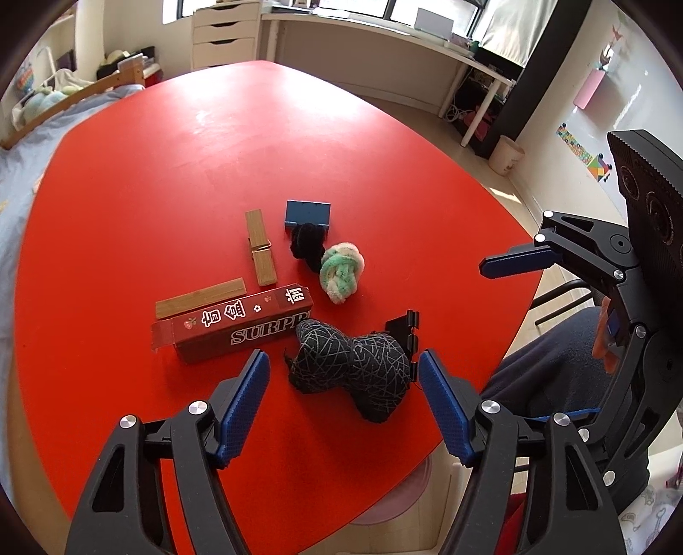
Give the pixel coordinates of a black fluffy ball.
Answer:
[307,245]

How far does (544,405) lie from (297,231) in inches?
13.01

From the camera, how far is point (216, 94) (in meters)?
0.29

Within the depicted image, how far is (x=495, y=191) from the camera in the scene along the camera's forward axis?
1241 millimetres

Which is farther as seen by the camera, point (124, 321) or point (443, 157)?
point (443, 157)

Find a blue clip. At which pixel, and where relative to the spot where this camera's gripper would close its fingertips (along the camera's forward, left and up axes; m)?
(307,211), offset (0.051, 0.026, 0.091)

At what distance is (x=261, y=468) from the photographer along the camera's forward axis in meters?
0.11

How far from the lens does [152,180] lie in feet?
0.61

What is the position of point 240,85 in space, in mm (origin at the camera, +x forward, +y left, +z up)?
(325, 178, 351)

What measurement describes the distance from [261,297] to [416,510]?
2.186 feet

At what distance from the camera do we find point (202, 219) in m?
0.17

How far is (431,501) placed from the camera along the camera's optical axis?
1.556ft

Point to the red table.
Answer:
(213,149)

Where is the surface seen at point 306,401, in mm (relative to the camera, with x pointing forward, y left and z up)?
(130, 20, -60)

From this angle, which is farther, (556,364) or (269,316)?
(556,364)

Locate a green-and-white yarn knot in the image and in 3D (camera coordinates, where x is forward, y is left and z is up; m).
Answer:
(341, 268), at (0.155, 0.002, 0.012)

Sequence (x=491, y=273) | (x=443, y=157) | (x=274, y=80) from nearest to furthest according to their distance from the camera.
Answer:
(x=491, y=273), (x=443, y=157), (x=274, y=80)

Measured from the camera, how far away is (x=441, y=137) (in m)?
1.43

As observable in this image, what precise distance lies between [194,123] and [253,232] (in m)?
0.23

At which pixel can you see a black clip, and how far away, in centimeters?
(406, 328), 14.1 centimeters

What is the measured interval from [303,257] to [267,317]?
4.5 centimetres

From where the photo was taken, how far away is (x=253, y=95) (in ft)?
0.99
